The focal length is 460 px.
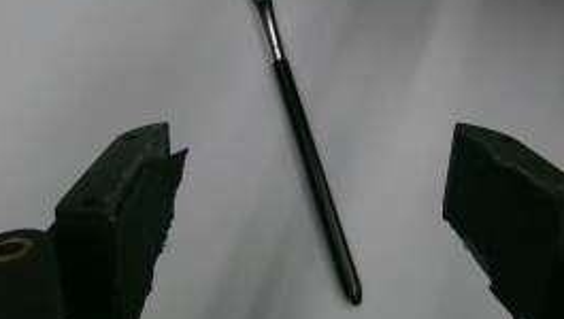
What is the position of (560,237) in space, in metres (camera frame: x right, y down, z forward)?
(0.042, 0.012, 0.072)

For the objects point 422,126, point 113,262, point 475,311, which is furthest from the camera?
point 422,126

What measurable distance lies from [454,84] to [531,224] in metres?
0.146

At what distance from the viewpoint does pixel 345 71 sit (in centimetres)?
21.0

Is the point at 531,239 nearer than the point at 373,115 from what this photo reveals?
Yes

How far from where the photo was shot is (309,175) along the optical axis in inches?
7.47

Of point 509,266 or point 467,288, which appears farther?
point 467,288

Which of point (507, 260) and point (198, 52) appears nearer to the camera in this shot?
point (507, 260)

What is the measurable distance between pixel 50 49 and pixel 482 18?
206 millimetres

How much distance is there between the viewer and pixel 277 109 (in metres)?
0.201

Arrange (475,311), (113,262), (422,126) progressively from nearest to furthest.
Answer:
(113,262) → (475,311) → (422,126)

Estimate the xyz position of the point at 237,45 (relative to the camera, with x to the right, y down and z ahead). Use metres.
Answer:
(-0.021, -0.053, 0.210)

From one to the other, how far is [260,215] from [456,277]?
0.261 feet

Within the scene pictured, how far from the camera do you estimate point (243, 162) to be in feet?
0.631

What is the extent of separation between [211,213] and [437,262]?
0.297 ft

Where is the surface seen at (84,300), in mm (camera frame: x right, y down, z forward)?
(-31, 22, 72)

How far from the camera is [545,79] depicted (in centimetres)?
21.6

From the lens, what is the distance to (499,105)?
0.210 metres

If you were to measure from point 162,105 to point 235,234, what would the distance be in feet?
0.210

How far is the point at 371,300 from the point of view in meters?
0.179

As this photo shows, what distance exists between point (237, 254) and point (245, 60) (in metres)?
0.086

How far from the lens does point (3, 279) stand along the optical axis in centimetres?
6.1

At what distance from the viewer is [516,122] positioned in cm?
20.8
